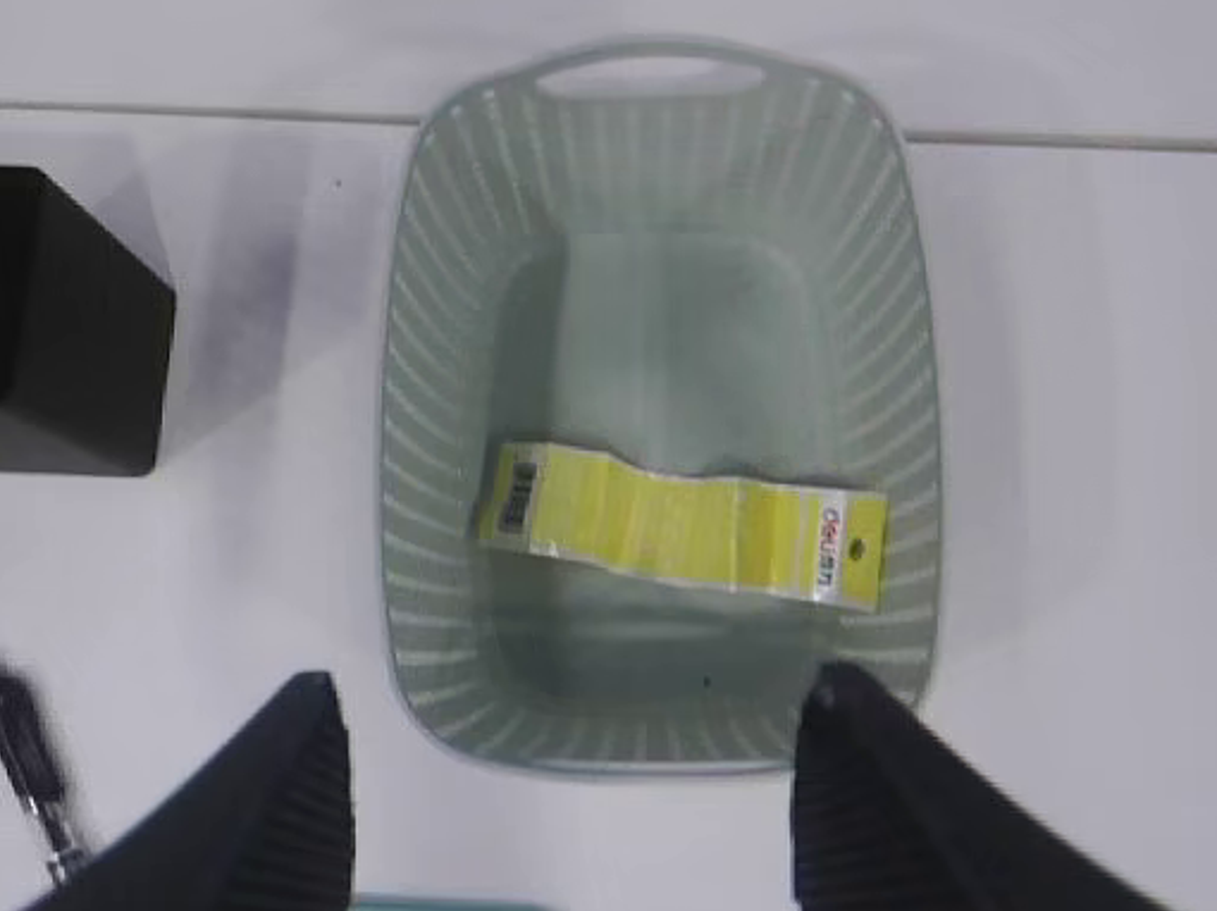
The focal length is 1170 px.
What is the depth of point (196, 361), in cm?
43.4
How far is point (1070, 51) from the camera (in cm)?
43.7
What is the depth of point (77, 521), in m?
0.424
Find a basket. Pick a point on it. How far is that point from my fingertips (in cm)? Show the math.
Where the fingertips would meet: pixel (564, 701), depth ≈ 12.1 cm
Basket: pixel (662, 273), depth ≈ 42.8 cm
Forward = object depth - fingertip depth = 42.8 - 12.1 = 30.7 cm
Right of the fingertips ≈ 3.3 cm
Down from the fingertips ≈ -9.3 cm
Distance = √(forward² + right² + down²) = √(30.7² + 3.3² + (-9.3)²) = 32.2 cm
